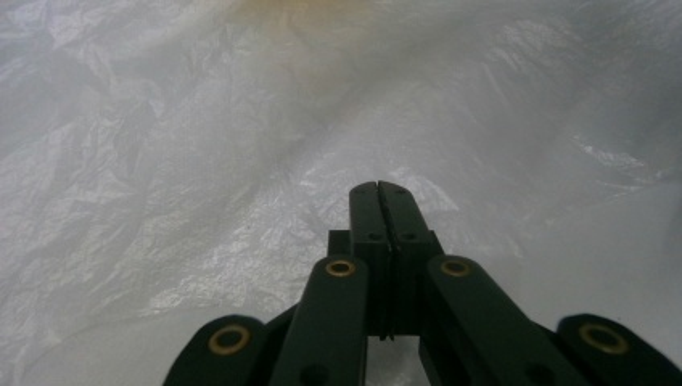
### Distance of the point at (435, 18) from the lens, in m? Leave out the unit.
0.174

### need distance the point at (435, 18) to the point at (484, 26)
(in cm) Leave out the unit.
2.5

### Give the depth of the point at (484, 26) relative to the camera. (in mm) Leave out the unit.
172

